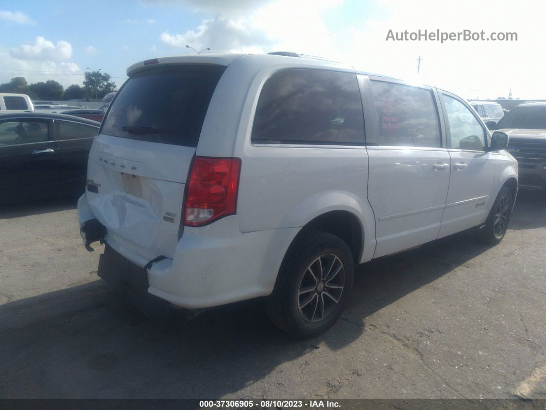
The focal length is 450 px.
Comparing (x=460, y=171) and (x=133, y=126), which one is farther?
(x=460, y=171)

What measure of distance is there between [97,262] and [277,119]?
2950 millimetres

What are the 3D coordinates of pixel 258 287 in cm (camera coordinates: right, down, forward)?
(-9, 53, 287)

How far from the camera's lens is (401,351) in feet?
10.8

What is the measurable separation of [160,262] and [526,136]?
8.06 metres

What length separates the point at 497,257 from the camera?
543cm

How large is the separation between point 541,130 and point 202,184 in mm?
9131

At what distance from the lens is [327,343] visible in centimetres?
335

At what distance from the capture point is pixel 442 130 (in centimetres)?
446

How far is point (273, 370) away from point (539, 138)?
754 cm

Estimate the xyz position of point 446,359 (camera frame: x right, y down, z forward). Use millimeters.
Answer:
(1240, 1106, 3193)

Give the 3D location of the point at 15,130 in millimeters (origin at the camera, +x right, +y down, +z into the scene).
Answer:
(-3907, -1126, 6777)

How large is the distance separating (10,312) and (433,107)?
425cm

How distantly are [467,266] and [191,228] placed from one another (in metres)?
3.68

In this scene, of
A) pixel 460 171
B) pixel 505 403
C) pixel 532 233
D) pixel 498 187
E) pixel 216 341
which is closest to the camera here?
pixel 505 403

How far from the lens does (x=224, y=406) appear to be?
2625 millimetres

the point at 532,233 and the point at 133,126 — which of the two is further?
the point at 532,233

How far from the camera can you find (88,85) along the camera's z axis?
58530 mm

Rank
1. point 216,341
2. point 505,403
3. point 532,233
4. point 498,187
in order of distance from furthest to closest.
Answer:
1. point 532,233
2. point 498,187
3. point 216,341
4. point 505,403

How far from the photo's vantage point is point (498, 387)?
2899mm

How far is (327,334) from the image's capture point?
348 cm

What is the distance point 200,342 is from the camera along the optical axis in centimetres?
330
